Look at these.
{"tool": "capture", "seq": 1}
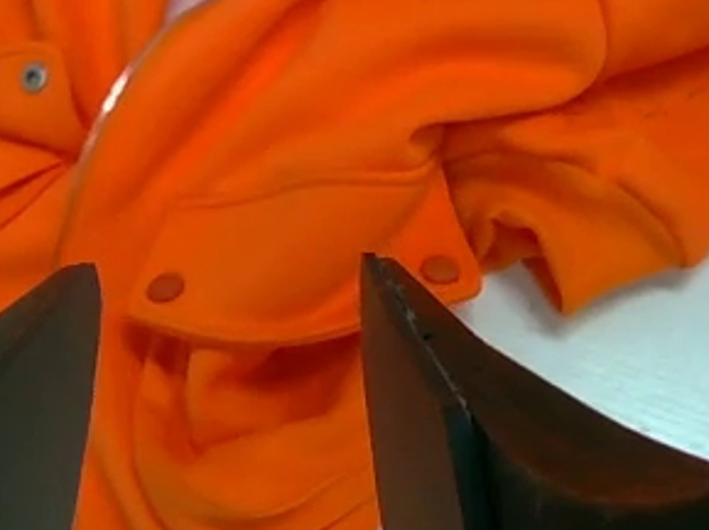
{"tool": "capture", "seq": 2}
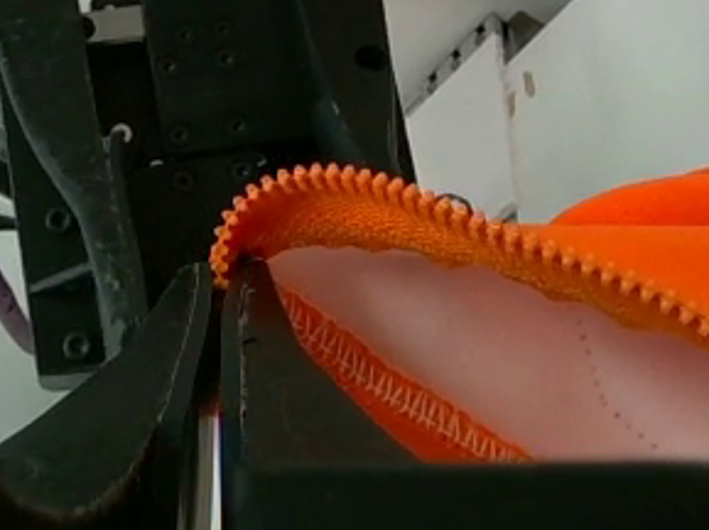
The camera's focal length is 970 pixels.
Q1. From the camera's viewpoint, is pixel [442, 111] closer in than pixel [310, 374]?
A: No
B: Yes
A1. A

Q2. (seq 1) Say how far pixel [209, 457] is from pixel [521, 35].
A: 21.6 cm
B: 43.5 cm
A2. A

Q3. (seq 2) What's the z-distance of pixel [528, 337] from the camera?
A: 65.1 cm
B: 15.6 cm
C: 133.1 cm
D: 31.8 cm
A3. B

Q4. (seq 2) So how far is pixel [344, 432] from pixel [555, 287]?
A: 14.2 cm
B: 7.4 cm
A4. B

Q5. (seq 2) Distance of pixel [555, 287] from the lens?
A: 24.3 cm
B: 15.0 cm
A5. B

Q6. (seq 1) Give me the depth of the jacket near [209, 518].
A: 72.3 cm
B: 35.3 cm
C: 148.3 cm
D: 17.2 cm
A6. B

